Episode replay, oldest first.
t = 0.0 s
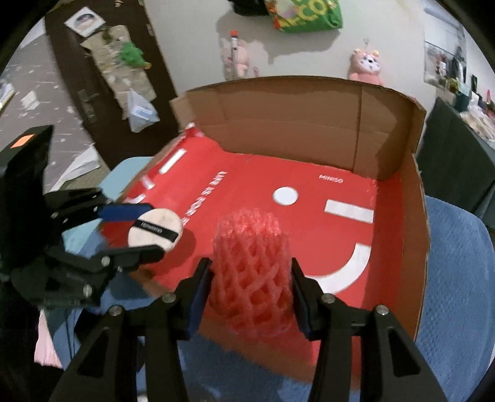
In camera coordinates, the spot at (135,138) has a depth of 110 centimeters.
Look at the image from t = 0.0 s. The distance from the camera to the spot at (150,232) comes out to 15 centimeters.
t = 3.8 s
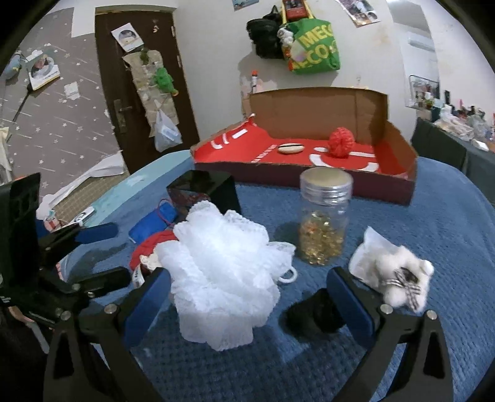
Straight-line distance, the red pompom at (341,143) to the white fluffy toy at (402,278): 27 centimeters.
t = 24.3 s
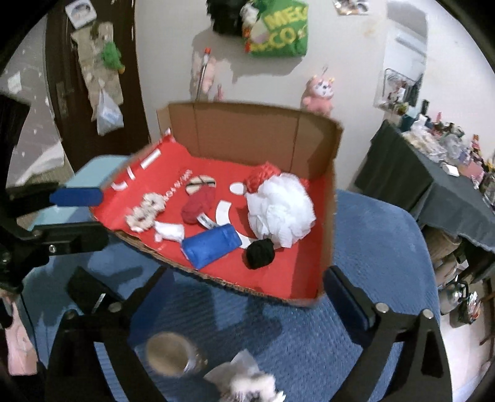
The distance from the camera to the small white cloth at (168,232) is 25 centimeters.
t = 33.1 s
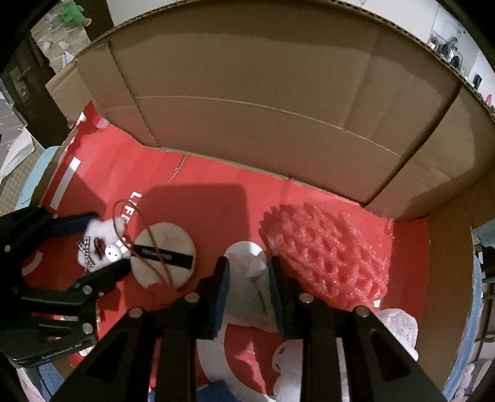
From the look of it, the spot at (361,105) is 7 centimeters from the camera.
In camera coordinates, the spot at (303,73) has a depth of 7 centimeters.
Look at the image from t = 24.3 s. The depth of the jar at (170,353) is 11 centimeters.
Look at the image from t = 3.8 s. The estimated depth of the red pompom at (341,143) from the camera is 30 centimeters.
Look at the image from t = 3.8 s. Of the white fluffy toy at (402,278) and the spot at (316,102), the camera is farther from the spot at (316,102).
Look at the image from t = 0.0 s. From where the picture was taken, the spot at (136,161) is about 47 centimeters away.
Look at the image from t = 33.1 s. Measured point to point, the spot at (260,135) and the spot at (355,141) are 6 centimeters apart.
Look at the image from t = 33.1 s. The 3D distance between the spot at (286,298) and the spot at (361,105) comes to 10 centimeters.
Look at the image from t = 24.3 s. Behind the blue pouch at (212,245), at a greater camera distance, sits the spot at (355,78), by 50 centimeters.
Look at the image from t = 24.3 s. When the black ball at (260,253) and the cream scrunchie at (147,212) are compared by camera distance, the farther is the cream scrunchie.
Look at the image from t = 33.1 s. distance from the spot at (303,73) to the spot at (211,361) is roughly 19 centimeters
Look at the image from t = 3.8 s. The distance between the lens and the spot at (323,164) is 31 centimeters.
